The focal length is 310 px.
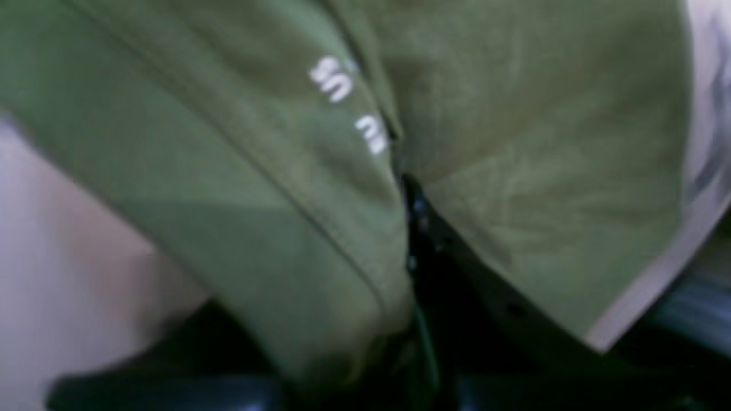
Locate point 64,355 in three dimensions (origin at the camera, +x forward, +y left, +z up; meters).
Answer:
(0.091, 0.092, -0.044)

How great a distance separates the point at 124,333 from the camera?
95mm

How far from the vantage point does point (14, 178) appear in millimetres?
80

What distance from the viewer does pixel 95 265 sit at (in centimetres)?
8.9

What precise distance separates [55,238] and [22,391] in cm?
4.9

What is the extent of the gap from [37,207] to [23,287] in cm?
2.3

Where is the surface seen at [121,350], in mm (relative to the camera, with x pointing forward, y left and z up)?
(95, 78, -44)

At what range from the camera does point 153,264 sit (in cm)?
9.4

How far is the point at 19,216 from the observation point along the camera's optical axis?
0.269 feet

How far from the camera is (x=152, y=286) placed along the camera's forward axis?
0.311ft

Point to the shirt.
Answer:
[542,172]

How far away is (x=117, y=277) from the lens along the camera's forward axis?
3.59 inches

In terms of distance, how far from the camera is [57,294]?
8.7 cm

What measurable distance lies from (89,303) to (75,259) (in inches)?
0.55
